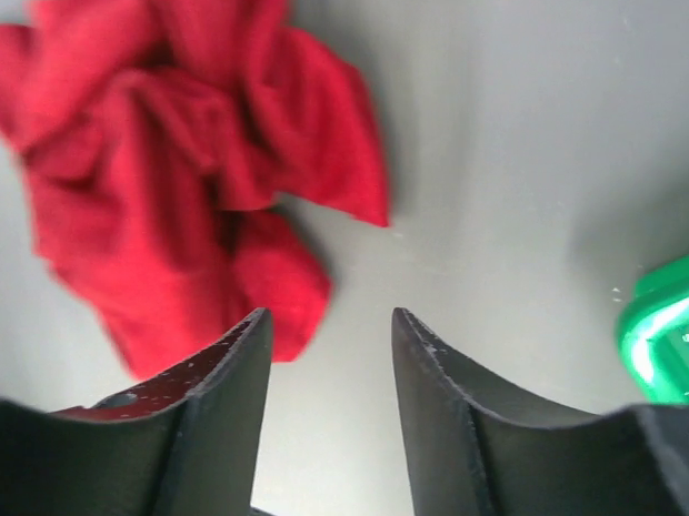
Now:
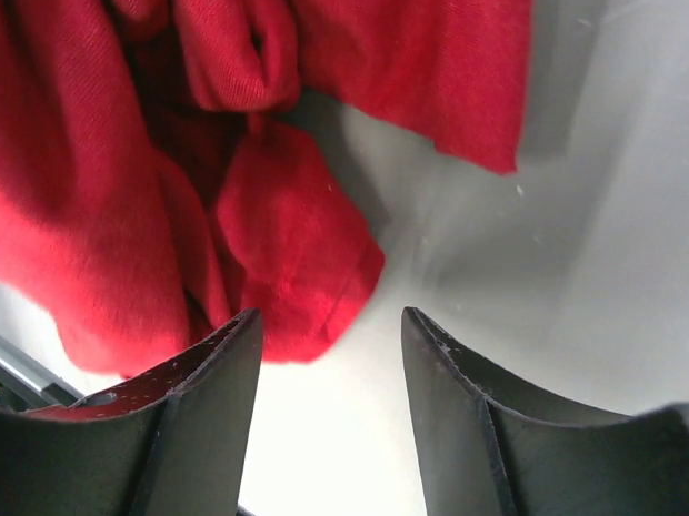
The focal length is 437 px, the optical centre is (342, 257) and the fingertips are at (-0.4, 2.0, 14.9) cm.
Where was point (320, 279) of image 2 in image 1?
[296, 300]
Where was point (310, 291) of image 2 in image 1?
[290, 308]
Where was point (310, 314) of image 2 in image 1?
[291, 324]
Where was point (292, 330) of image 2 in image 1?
[280, 337]
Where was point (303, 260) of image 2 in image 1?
[285, 290]
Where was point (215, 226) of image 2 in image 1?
[232, 275]
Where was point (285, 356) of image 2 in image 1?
[276, 358]
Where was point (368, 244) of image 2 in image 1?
[322, 277]
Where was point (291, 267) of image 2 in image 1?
[277, 295]
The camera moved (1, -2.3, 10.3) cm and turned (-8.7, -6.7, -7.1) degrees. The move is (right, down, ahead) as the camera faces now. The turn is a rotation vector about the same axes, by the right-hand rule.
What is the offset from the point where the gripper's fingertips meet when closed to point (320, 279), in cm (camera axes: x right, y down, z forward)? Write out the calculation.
In image 1: (296, 300)
Lens distortion: small
With the camera's turn undone = (296, 300) rotated by (8.7, 6.7, 7.1) degrees = (346, 231)
Disparity in y = 231 - 279 = -48 px
Pixels from centre = 231 - 257 = -26 px
Depth = (focal length · move down - pixels from centre · move ahead) / disparity = (437 · (-2.3) - (-26) · 10.3) / (-48) = (-1005.1 - (-267.8)) / (-48) = -737.3 / (-48) = 15.4 cm
Right of the camera = (x - centre x) · depth / focal length = (320 - 342) · 15.4 / 437 = -0.8 cm
Down from the camera = (y - centre y) · depth / focal length = (279 - 257) · 15.4 / 437 = 0.8 cm
From the fingertips = (right, down, depth) - fingertips = (-0.8, 0.8, 15.4) - (-0.4, 2.0, 14.9) = (-0.4, -1.2, 0.5) cm
Between the fingers? maybe
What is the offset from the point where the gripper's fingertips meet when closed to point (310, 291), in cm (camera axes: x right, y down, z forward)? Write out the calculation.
In image 1: (290, 308)
Lens distortion: small
With the camera's turn undone = (290, 308) rotated by (8.7, 6.7, 7.1) degrees = (340, 238)
Disparity in y = 238 - 291 = -53 px
Pixels from centre = 238 - 257 = -19 px
Depth = (focal length · move down - pixels from centre · move ahead) / disparity = (437 · (-2.3) - (-19) · 10.3) / (-53) = (-1005.1 - (-195.7)) / (-53) = -809.4 / (-53) = 15.3 cm
Right of the camera = (x - centre x) · depth / focal length = (310 - 342) · 15.3 / 437 = -1.1 cm
Down from the camera = (y - centre y) · depth / focal length = (291 - 257) · 15.3 / 437 = 1.2 cm
From the fingertips = (right, down, depth) - fingertips = (-1.1, 1.2, 15.3) - (-0.4, 2.0, 14.9) = (-0.7, -0.8, 0.4) cm
Between the fingers? maybe
